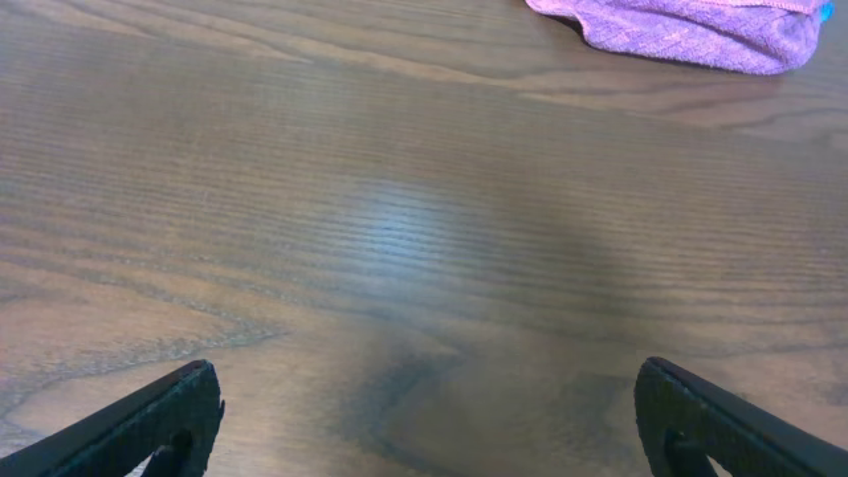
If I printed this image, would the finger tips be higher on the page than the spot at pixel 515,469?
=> yes
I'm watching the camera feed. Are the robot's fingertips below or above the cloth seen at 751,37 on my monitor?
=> below
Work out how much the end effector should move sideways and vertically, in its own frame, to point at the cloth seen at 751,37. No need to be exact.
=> right 25 cm / up 7 cm
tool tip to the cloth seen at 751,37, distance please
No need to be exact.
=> 38 cm
